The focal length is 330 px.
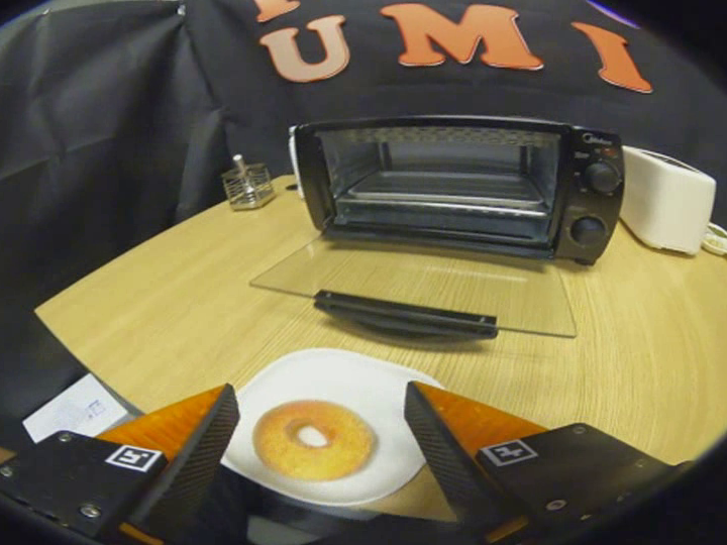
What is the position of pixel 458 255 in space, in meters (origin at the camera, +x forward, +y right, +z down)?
(0.368, 0.110, -0.022)

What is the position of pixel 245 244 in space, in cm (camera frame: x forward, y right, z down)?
(47.3, -17.6, -4.9)

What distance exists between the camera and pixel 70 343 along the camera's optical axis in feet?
1.01

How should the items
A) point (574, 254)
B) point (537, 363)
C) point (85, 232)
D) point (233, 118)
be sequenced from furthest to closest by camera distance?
point (233, 118), point (85, 232), point (574, 254), point (537, 363)

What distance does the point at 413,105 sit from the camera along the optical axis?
28.15 inches

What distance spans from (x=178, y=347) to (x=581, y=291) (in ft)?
1.32

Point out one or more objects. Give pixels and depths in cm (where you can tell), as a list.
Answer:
- wire rack [437, 195]
- table [674, 345]
- donut [314, 438]: 18.2 cm
- dark handle [407, 313]: 23.3 cm
- little wire holder [246, 185]
- white toaster [667, 200]

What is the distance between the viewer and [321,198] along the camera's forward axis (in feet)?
1.27

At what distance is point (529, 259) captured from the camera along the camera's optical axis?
339 millimetres

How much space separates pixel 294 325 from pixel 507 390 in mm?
189

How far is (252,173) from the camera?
0.62 m

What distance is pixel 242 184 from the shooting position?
0.61m

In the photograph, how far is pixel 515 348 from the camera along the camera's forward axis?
232 millimetres

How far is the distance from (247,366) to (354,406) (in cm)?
10.2

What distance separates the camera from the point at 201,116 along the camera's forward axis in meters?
0.91

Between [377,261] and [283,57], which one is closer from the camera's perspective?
[377,261]

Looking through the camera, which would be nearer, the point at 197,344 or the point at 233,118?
the point at 197,344

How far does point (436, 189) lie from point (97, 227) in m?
0.92
